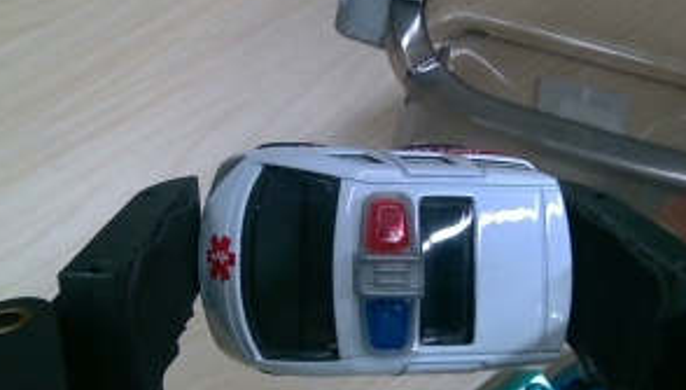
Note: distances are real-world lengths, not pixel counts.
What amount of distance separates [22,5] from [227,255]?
29.3 centimetres

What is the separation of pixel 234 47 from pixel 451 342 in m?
0.246

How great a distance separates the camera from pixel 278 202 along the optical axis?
0.081m

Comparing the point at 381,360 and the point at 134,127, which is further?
the point at 134,127

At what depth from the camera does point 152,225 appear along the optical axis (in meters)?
0.080

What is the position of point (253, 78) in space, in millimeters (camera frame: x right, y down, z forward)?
(-51, -66, 282)

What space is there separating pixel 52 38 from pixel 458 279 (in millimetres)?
291

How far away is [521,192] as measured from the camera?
0.081m

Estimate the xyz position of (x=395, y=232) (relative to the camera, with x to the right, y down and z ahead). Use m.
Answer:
(0.008, 0.006, 0.076)

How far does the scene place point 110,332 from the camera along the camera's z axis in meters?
0.068

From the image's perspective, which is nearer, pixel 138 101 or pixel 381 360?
pixel 381 360

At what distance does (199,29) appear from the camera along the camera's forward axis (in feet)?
0.950

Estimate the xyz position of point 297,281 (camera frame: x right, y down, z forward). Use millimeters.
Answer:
(-7, 14, 80)

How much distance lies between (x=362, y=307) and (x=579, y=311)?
4.0 centimetres

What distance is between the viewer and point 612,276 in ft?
0.265

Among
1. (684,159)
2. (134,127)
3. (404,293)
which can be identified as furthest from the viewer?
(134,127)

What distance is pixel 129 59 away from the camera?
28.0 cm

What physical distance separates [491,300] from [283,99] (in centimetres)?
21.8

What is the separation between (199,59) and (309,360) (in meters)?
0.240

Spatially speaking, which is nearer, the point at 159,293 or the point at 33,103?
the point at 159,293

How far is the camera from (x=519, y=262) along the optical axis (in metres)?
0.080

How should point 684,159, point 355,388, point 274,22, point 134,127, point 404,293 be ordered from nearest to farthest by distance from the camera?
point 404,293 < point 684,159 < point 355,388 < point 134,127 < point 274,22

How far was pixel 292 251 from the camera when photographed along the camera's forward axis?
0.081 metres
